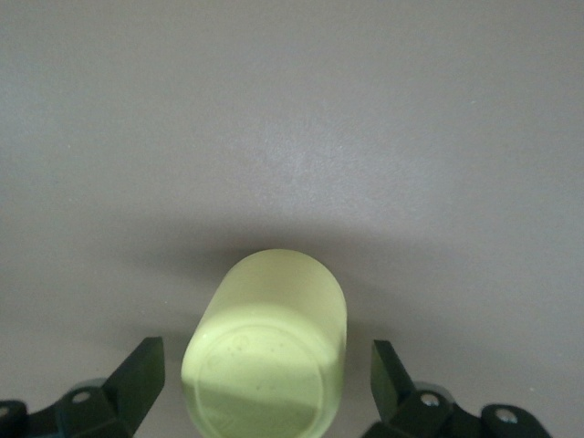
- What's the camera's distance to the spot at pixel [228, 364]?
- 118 millimetres
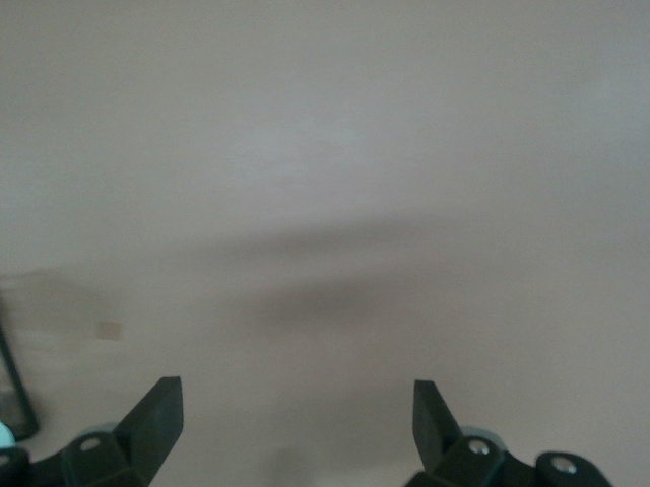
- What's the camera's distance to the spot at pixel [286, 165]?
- 466 millimetres
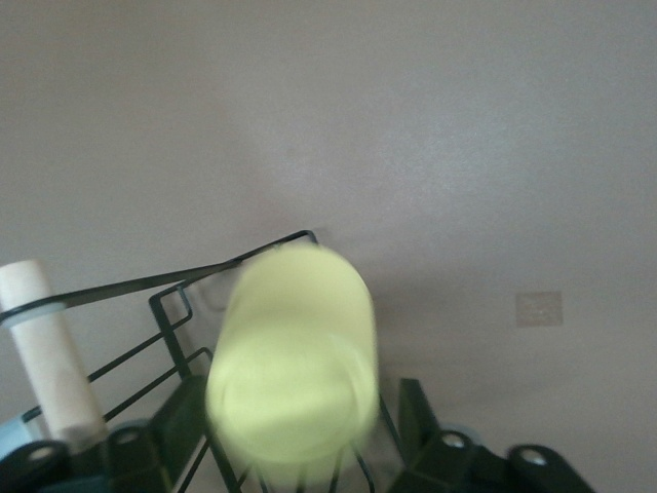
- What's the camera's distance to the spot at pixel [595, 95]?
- 254 millimetres
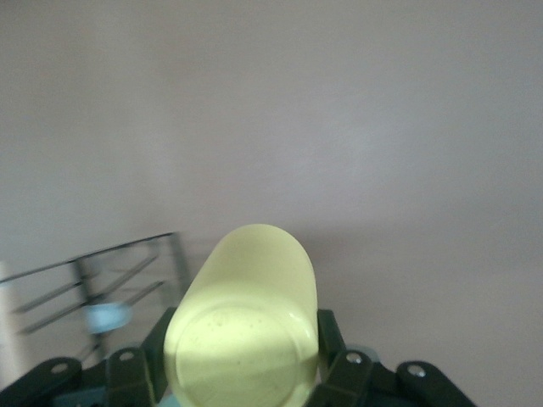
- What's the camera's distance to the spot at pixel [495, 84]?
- 346 millimetres
